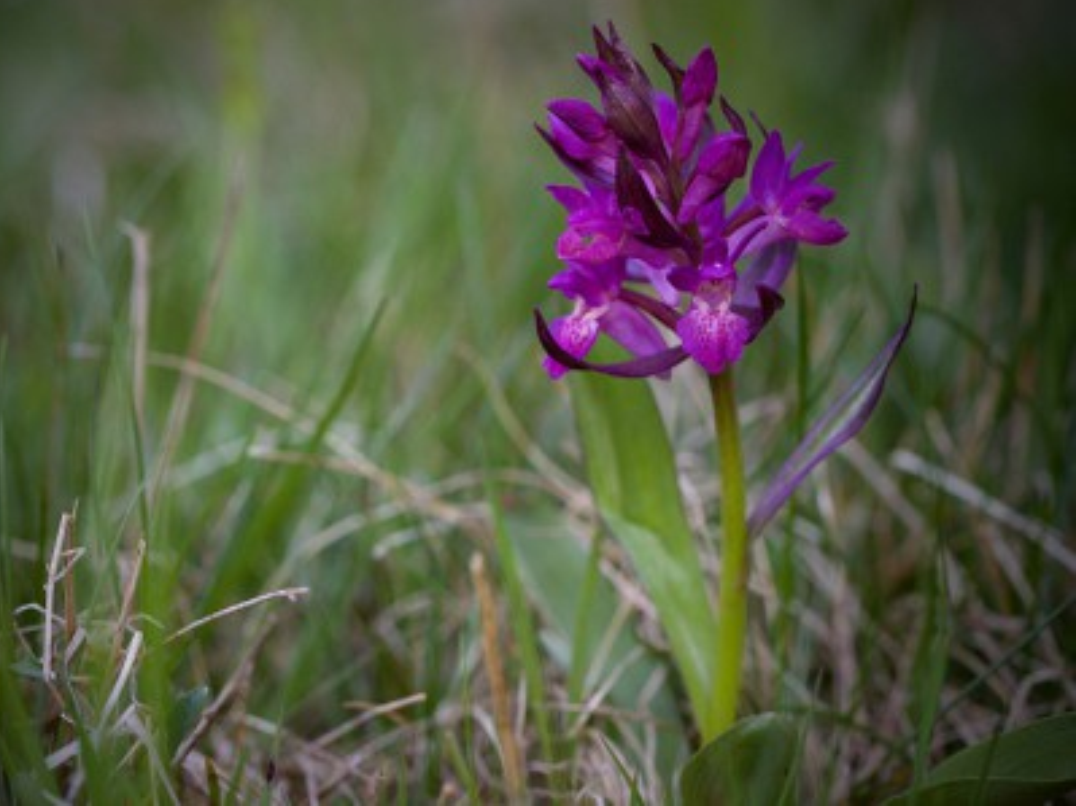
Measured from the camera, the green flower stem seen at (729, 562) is 12.6in away.
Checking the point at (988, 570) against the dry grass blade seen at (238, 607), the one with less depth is the dry grass blade seen at (238, 607).
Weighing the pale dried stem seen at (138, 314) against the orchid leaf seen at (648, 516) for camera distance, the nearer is the orchid leaf.
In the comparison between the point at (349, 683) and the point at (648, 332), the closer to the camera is the point at (648, 332).
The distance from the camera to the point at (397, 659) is 15.3in.
